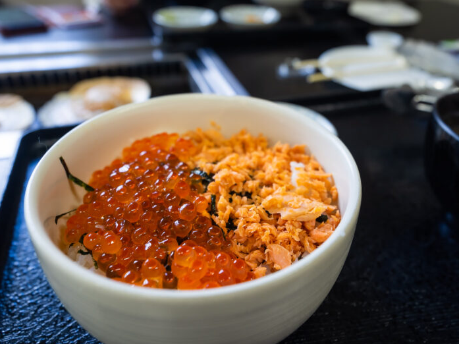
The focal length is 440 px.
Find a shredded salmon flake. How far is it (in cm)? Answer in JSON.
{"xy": [265, 196], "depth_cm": 19.1}
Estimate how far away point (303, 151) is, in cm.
20.7
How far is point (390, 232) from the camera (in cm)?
21.6
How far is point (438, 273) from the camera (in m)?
0.200
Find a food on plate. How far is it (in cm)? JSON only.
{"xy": [201, 210], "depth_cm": 18.1}
